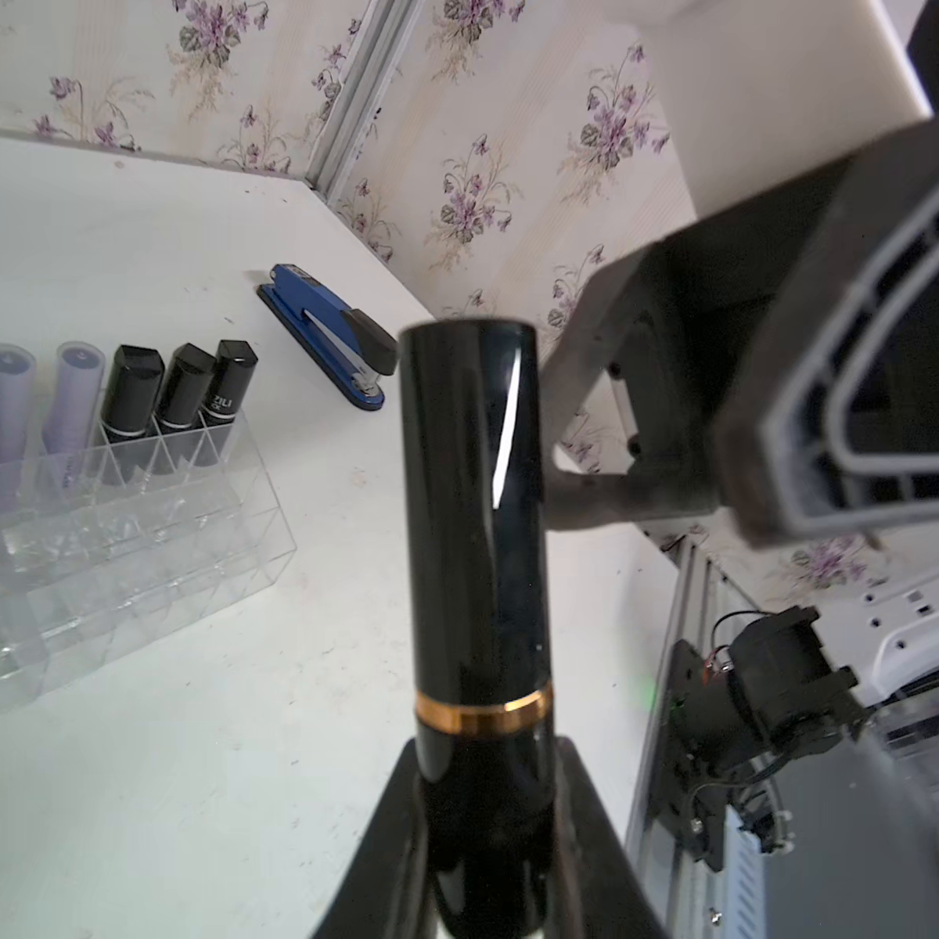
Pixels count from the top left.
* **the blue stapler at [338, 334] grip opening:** 6 cm
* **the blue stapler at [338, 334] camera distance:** 48 cm
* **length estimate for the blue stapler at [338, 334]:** 14 cm
